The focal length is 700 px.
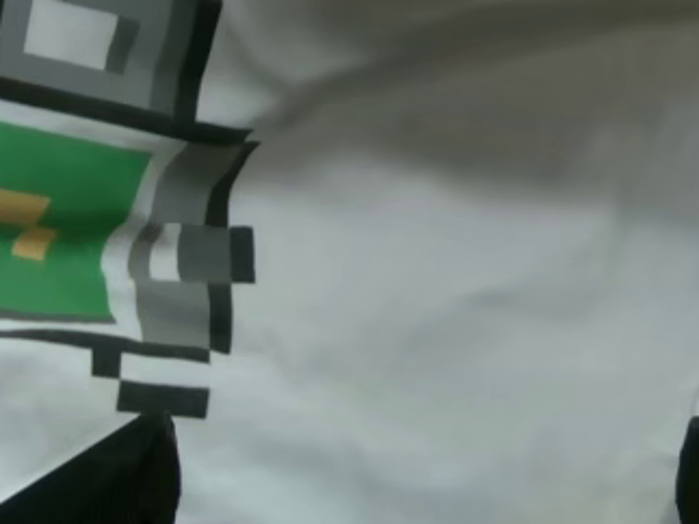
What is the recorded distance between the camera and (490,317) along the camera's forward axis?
0.192 meters

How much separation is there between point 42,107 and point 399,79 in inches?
3.75

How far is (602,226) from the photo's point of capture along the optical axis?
18.3 cm

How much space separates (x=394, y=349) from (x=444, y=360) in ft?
0.047

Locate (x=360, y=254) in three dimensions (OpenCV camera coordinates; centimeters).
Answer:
(0.3, -0.2, 18.8)

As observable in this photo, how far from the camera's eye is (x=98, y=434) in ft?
0.695

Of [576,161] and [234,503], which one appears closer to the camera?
[576,161]

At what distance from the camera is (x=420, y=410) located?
202 mm

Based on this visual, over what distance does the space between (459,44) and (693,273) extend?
0.090 m

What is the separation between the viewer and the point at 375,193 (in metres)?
0.184

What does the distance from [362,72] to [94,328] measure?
0.101 meters

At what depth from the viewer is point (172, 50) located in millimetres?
189

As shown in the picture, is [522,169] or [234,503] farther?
[234,503]

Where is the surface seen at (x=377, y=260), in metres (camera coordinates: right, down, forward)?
(0.008, -0.001, 0.189)

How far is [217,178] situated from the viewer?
0.192m

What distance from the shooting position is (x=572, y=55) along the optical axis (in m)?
0.178

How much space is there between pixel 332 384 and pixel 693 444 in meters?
0.123

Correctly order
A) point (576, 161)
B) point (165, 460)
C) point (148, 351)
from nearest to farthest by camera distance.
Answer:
point (165, 460), point (576, 161), point (148, 351)

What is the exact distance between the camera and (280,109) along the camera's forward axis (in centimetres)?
19.0

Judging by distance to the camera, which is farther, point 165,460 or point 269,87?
point 269,87

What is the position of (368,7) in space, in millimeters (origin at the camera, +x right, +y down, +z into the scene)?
(5, -68, 184)

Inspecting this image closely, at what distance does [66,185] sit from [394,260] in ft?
0.299

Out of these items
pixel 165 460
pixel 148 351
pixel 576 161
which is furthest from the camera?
pixel 148 351
